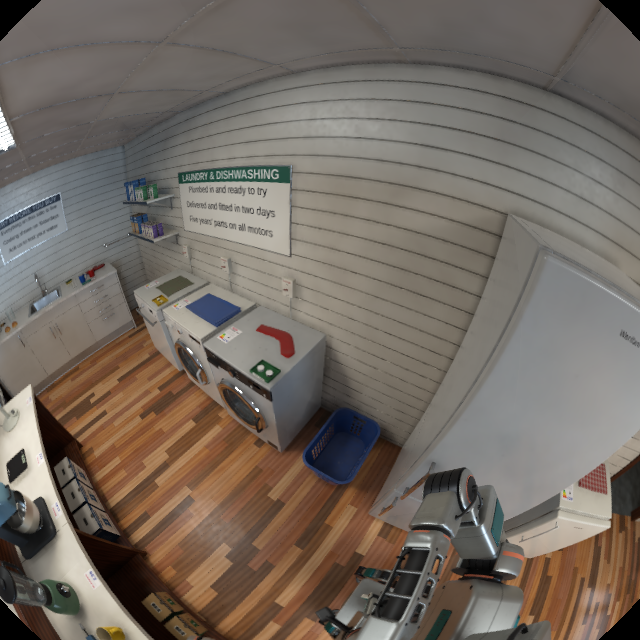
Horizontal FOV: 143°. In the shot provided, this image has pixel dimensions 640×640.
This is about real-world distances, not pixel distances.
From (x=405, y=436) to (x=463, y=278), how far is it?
1324 mm

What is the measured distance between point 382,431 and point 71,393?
3.386m

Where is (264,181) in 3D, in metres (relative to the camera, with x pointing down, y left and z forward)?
(-0.830, 0.333, 1.354)

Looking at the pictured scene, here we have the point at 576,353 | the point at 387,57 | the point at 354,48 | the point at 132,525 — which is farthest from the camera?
the point at 132,525

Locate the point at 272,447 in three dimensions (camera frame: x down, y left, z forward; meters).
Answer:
(1.016, 0.378, 1.841)

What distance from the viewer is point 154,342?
2.413m

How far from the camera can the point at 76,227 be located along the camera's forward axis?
6.737ft

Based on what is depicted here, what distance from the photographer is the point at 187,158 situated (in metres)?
1.617

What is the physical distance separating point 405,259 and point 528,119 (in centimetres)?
88.6

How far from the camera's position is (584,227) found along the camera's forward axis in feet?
1.910

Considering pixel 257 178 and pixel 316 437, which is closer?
pixel 257 178

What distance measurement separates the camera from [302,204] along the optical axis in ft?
4.307

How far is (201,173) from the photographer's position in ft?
5.259

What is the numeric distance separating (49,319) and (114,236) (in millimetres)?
1466

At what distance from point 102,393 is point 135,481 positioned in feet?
3.880

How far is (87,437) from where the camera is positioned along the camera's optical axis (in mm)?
1541

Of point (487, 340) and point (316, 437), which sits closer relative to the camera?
point (487, 340)

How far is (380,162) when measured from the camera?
977 millimetres

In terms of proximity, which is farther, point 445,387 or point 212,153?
point 212,153

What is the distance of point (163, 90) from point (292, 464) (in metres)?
2.646

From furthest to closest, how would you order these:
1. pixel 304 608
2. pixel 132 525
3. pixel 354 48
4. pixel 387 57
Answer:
pixel 132 525 > pixel 304 608 > pixel 387 57 > pixel 354 48

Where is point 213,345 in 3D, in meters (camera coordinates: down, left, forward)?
(0.164, 0.685, 1.542)

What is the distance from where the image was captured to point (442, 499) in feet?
1.091
